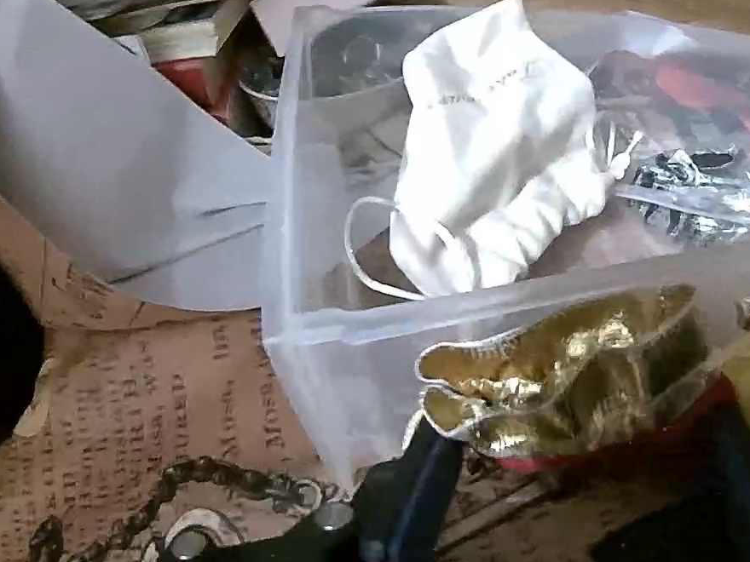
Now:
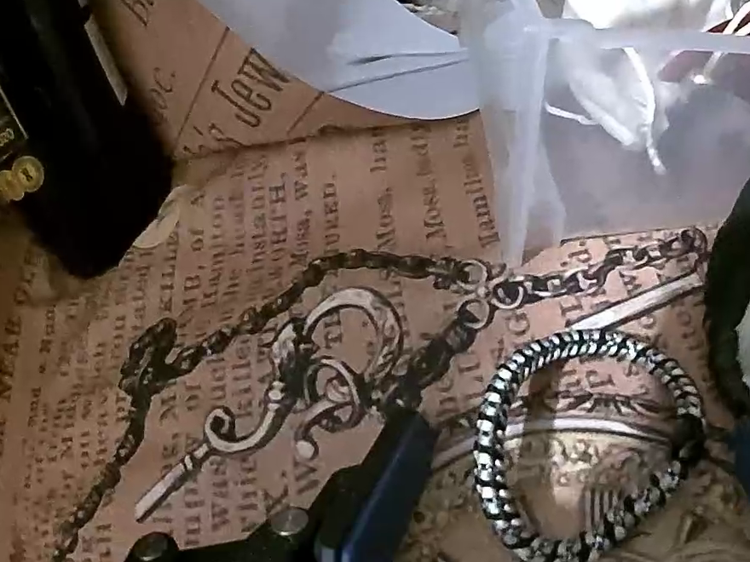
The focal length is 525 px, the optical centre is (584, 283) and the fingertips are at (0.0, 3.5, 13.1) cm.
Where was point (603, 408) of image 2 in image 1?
out of view
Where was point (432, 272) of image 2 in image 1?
[270, 493]
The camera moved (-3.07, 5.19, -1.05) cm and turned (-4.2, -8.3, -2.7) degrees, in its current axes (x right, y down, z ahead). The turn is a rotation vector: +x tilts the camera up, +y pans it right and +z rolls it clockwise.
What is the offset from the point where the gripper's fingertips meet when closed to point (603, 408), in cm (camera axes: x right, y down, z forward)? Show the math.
Same point in image 1: out of view, so can't triangulate
Depth by eye ≈ 13.5 cm
Right of the camera = (x − centre x) × depth / focal length = (603 − 584) × 13.5 / 525 = 0.5 cm
Down from the camera = (y − centre y) × depth / focal length = (408 − 283) × 13.5 / 525 = 3.2 cm
From the fingertips = (right, down, depth) − fingertips = (0.5, 3.2, 13.5) − (0.0, 3.5, 13.1) = (0.5, -0.3, 0.4) cm
Is that point where the fingertips would close? yes
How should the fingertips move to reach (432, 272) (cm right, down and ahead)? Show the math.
Same point in image 1: (270, 493)
Lens distortion: too large to triangulate
Depth by eye ≈ 15.5 cm
Right of the camera = (x − centre x) × depth / focal length = (432 − 584) × 15.5 / 525 = -4.5 cm
Down from the camera = (y − centre y) × depth / focal length = (272 − 283) × 15.5 / 525 = -0.3 cm
From the fingertips = (right, down, depth) − fingertips = (-4.5, -0.3, 15.5) − (0.0, 3.5, 13.1) = (-4.5, -3.8, 2.4) cm
Is that point where the fingertips would close? no
